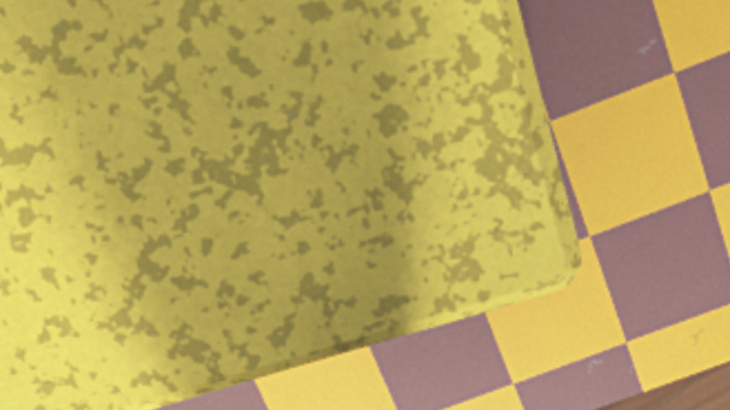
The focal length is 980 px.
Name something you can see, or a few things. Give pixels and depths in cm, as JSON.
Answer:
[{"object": "sponge", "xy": [69, 154], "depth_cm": 9.3}]

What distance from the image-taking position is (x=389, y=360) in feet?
0.434

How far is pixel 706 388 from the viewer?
13.5 cm

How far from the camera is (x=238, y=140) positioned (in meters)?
0.093

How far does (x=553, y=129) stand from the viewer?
124 millimetres
